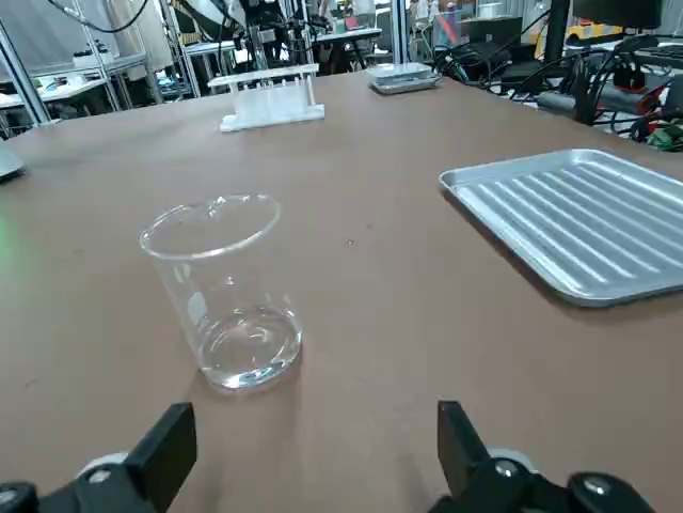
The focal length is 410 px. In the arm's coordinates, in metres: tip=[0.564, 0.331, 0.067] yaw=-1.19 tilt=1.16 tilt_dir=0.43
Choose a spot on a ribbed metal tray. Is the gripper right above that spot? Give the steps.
Ribbed metal tray: pixel (591, 219)
Going straight down, the gripper lands at: (340, 499)
Offset right in the picture ≈ 0.227 m
Offset up in the picture ≈ 0.229 m
Picture right, in the arm's axes = (cos(yaw), sin(yaw)) = (cos(-1.19), sin(-1.19)) = (0.372, -0.928)
Picture up, in the arm's axes = (-sin(yaw), cos(yaw)) = (0.928, 0.372)
Move = offset right × picture right + offset up × picture up = 0.227 × (0.372, -0.928) + 0.229 × (0.928, 0.372) = (0.297, -0.125) m
Target = tip + move = (0.564, 0.331) + (0.297, -0.125) = (0.861, 0.206) m
Distance to move = √(0.297² + (-0.125)²) = 0.322 m
Lined up (within 0.02 m)? 0.322 ≥ 0.02, so no
